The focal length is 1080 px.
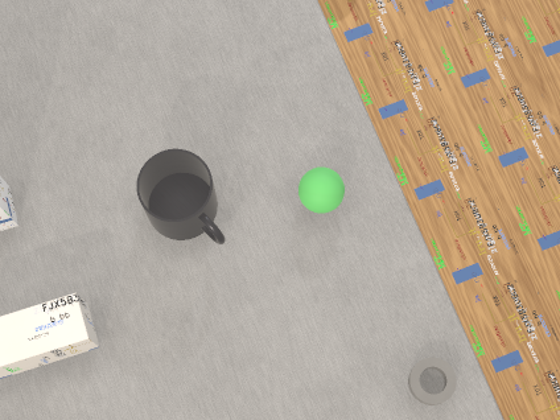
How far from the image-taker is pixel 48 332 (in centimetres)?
123.5

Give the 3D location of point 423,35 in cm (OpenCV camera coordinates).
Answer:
(30.7, -37.5, 232.6)

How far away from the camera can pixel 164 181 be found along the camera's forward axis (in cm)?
135.5

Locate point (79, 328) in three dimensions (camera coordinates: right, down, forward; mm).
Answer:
(-229, 135, 1236)

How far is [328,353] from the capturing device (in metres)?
1.302

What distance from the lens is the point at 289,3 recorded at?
1.420 metres

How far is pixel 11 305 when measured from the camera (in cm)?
132.0

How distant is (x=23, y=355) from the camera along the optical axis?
1229 mm

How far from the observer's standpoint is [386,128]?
2.272 metres

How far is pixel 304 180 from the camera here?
1.310 meters

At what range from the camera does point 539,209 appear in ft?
7.298
